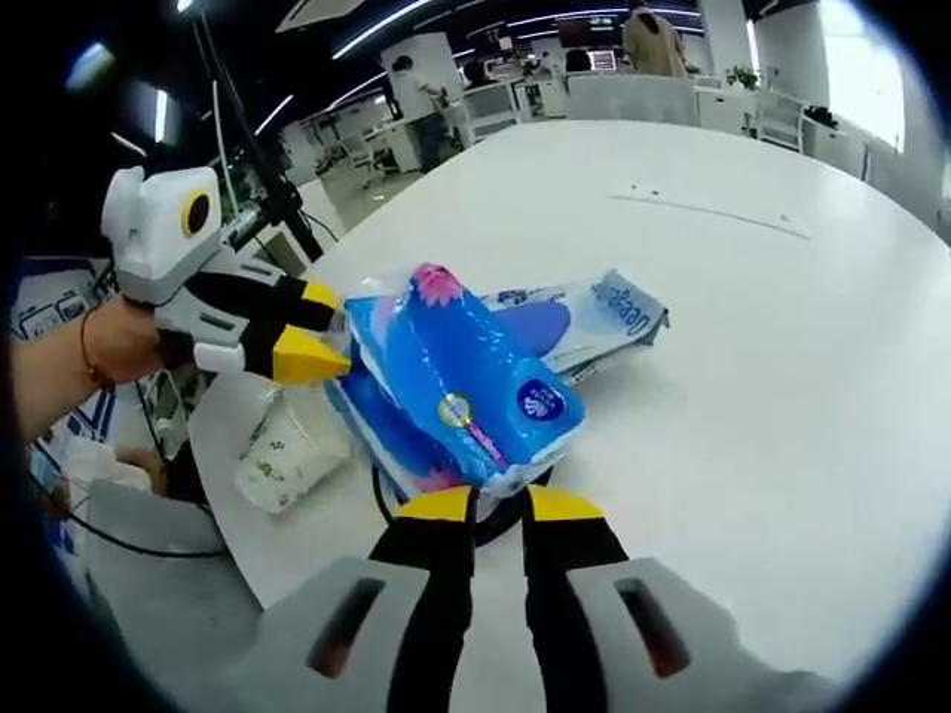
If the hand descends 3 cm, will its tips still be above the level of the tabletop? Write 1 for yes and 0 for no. 1
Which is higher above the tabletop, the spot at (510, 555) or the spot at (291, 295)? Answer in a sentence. The spot at (291, 295) is higher.
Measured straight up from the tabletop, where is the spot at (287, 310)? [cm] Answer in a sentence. Its height is 9.9 cm.
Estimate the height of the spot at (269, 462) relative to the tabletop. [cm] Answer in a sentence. Its height is 5.3 cm.
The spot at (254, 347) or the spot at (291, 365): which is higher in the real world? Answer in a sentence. It's the spot at (254, 347).
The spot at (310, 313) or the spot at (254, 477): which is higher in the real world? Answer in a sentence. The spot at (310, 313) is higher.
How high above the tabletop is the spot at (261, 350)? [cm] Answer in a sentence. It's 11.0 cm up.
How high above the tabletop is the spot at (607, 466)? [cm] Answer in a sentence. It's 0.0 cm up.
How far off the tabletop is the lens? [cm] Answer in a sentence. It's 17.7 cm up.
